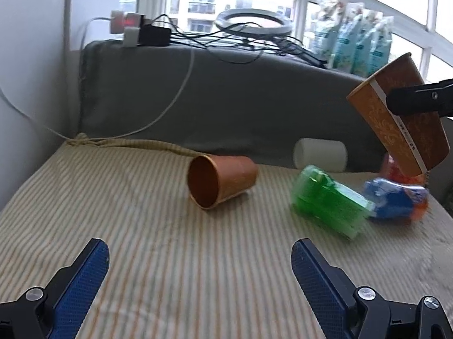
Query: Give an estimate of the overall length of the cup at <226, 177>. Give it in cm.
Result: 9.8 centimeters
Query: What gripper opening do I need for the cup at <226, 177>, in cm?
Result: 6.3 centimeters
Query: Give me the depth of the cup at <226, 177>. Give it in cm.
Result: 32.2 centimeters
